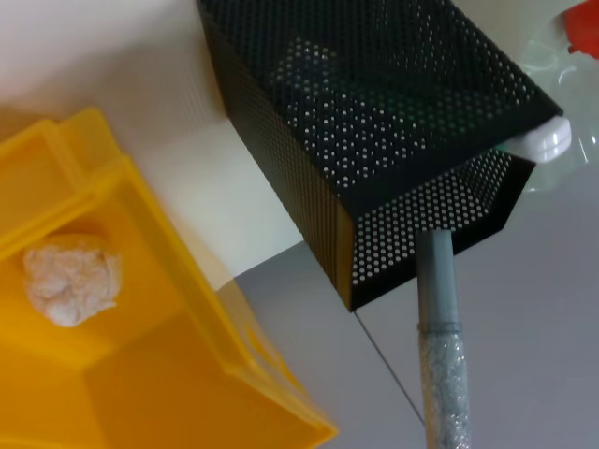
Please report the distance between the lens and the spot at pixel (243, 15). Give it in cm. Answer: 19.3 centimeters
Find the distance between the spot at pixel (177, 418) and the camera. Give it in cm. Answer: 34.0 centimeters
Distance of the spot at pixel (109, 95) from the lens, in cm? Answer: 21.6 centimeters
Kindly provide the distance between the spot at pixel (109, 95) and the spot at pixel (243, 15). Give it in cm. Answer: 6.2 centimeters
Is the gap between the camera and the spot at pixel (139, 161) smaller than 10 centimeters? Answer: no
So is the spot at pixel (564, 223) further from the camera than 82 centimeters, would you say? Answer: no
